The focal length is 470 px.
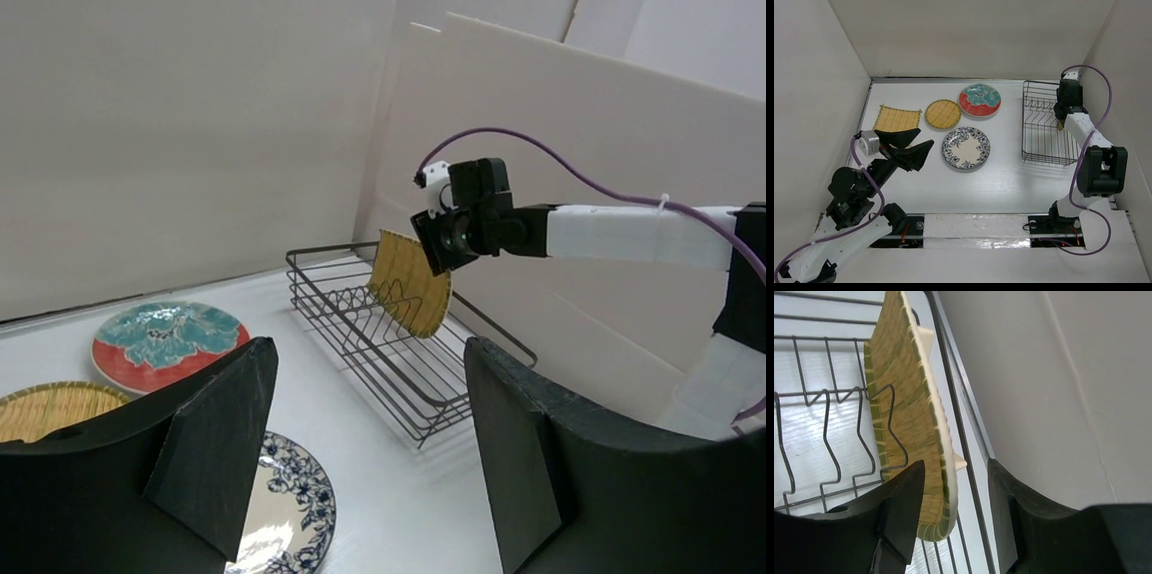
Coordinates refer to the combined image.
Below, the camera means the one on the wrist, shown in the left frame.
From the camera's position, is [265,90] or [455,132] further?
[455,132]

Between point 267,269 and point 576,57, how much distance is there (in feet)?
2.285

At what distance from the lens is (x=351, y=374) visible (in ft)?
2.497

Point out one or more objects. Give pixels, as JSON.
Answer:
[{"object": "dish rack", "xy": [396, 360]}]

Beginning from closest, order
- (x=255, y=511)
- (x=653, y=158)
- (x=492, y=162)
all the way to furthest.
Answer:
1. (x=255, y=511)
2. (x=492, y=162)
3. (x=653, y=158)

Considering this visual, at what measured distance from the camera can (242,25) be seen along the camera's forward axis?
0.713m

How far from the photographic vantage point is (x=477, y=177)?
58.4cm

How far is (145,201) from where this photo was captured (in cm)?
73.6

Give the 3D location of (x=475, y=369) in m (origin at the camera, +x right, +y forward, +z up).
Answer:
(0.026, 0.137, -0.022)

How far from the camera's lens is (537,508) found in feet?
0.266

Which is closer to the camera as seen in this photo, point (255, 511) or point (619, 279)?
point (255, 511)

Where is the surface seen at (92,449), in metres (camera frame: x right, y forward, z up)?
(-0.039, 0.061, -0.020)

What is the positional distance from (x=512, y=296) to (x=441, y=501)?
467 millimetres

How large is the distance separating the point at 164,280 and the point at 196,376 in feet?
2.638

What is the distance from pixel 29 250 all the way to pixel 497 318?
2.637 ft

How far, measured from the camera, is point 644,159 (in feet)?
2.327

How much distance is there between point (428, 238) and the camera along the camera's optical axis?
68.9 cm

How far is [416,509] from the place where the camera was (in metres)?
0.575
